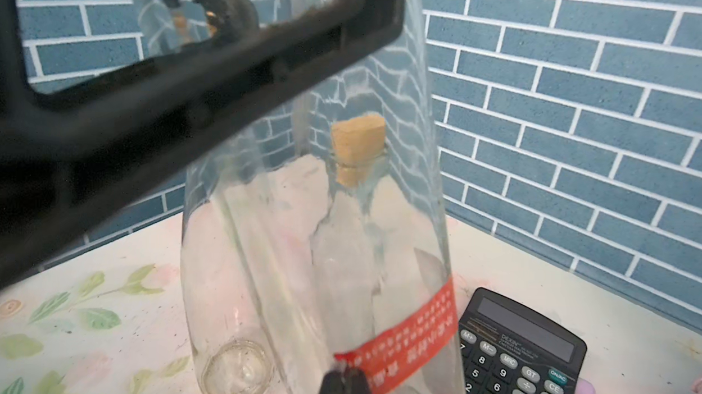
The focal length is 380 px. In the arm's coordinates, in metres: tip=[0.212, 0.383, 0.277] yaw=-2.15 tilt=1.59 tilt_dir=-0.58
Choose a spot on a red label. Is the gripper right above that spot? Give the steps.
Red label: pixel (395, 362)
Where the gripper would land: below the picture
Gap right in the picture ~ 0.018 m
Gap up in the picture ~ 0.016 m
Picture right, in the arm's axes = (cos(yaw), sin(yaw)) = (cos(-2.15), sin(-2.15)) = (-0.547, -0.837)
Picture up, in the arm's axes = (-sin(yaw), cos(yaw)) = (0.837, -0.547)
Move = gap right * picture right + gap up * picture up = 0.018 * (-0.547, -0.837) + 0.016 * (0.837, -0.547) = (0.004, -0.024) m
Goal = tip + move = (0.212, 0.383) + (0.004, -0.024) = (0.216, 0.359) m
Distance to move = sqrt(0.004**2 + (-0.024)**2) = 0.024 m
Lined up (within 0.02 m)? 0.024 >= 0.02, so no
